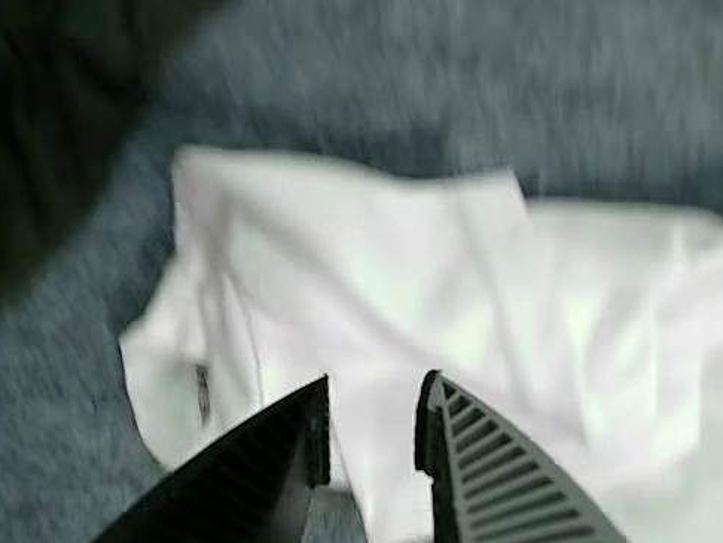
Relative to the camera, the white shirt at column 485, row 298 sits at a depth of 21 cm.
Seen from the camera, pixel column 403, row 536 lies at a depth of 22 cm.
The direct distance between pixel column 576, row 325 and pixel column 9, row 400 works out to 18 cm.
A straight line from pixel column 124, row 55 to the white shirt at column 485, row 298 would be 13 cm long.
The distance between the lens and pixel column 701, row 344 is 21 cm.
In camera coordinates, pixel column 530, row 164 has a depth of 21 cm.
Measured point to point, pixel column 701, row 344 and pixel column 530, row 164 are 8 cm apart.
